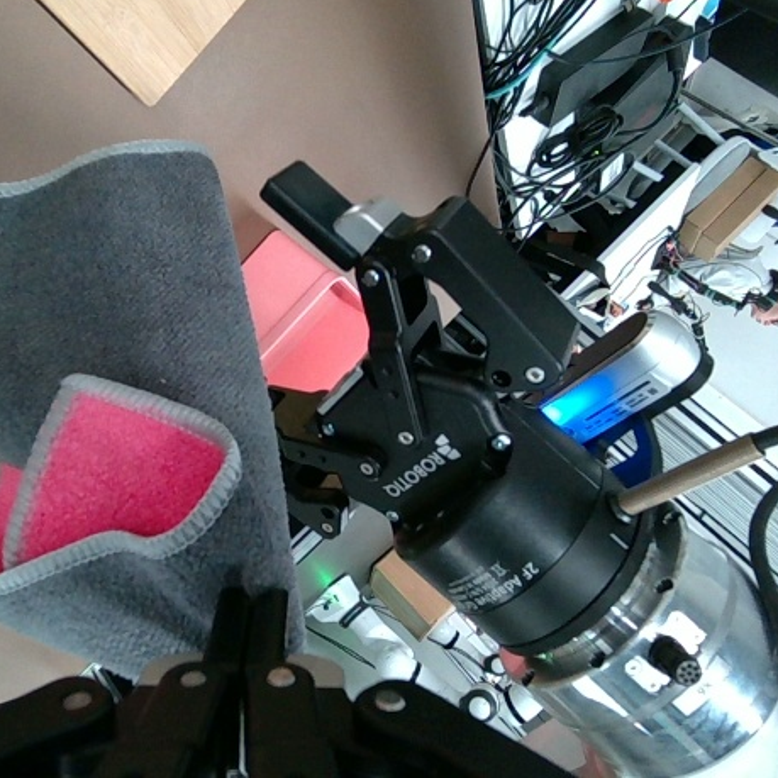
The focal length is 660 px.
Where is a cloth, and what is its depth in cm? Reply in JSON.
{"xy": [94, 270], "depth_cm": 17.3}
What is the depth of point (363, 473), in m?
0.283
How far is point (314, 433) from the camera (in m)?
0.295
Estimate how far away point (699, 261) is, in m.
2.386
